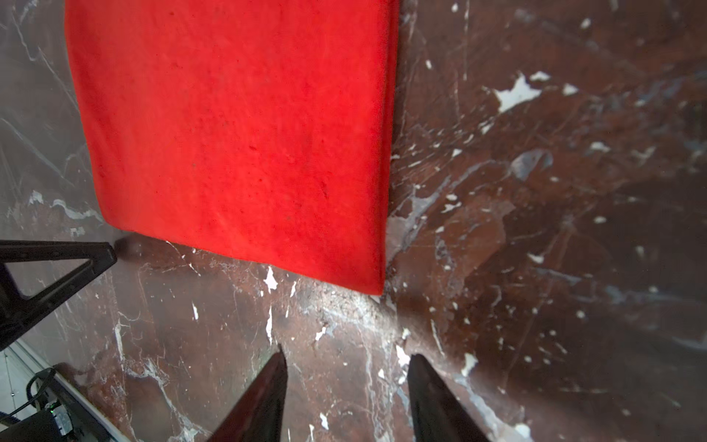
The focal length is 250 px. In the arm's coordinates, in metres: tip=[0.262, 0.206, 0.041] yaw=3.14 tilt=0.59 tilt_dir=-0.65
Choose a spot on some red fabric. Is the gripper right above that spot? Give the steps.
Red fabric: pixel (236, 97)
Going straight down, the gripper lands at: (372, 324)
Offset right in the picture ~ -0.071 m
Offset up in the picture ~ 0.106 m
Picture right, in the arm's axes = (cos(yaw), sin(yaw)) = (cos(3.14), sin(3.14)) = (-1.000, 0.002)
Picture up, in the arm's axes = (-sin(yaw), cos(yaw)) = (-0.002, -1.000)
Move = offset right * picture right + offset up * picture up = -0.071 * (-1.000, 0.002) + 0.106 * (-0.002, -1.000) = (0.071, -0.106) m
Target = tip + move = (0.262, 0.206) + (0.071, -0.106) = (0.333, 0.100) m
Length of the move = sqrt(0.071**2 + (-0.106)**2) = 0.128 m
Lined up (within 0.02 m)? 0.128 >= 0.02, so no
